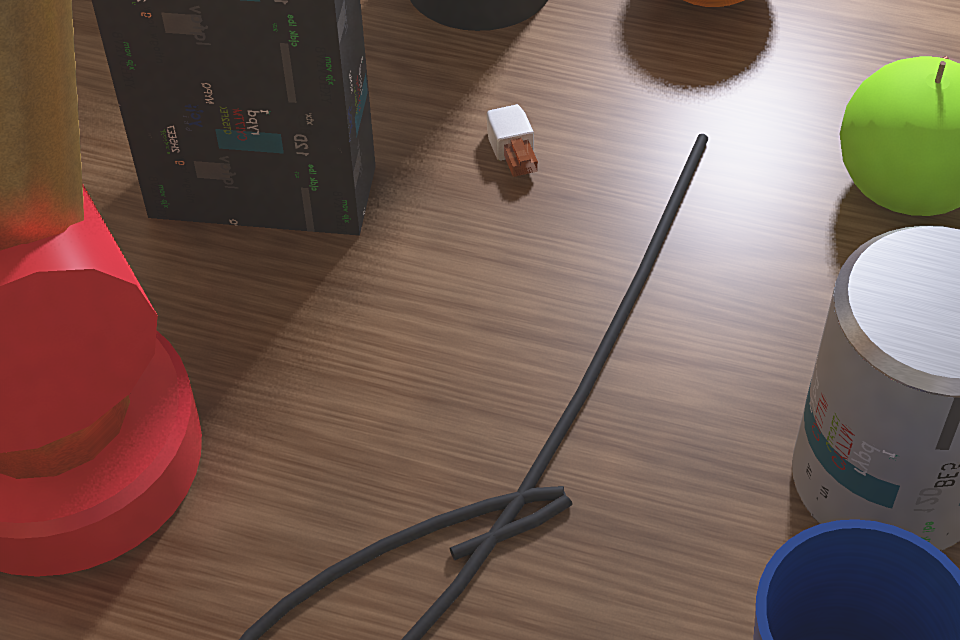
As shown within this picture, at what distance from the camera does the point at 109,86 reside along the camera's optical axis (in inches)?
29.99

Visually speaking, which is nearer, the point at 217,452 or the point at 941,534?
the point at 941,534

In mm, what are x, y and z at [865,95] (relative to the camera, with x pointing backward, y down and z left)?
(-675, -96, -164)

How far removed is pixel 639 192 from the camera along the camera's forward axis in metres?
0.713

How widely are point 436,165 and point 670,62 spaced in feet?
0.431

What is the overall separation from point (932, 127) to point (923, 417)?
0.585 ft

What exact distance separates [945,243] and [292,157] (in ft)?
0.887

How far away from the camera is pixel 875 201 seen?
68.9 centimetres

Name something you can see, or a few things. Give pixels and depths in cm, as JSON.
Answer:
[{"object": "plug", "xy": [512, 139], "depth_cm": 71.7}]

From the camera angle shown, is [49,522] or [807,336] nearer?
[49,522]

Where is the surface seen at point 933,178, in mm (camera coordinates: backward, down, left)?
(-660, -59, -189)

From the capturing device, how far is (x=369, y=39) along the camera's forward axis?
0.781m

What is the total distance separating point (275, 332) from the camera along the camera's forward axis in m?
0.665

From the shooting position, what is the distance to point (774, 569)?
1.534 feet

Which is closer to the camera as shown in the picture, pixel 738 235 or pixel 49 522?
pixel 49 522

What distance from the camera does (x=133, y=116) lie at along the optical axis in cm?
65.7

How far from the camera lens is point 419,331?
66.5 centimetres

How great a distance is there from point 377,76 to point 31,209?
304 mm
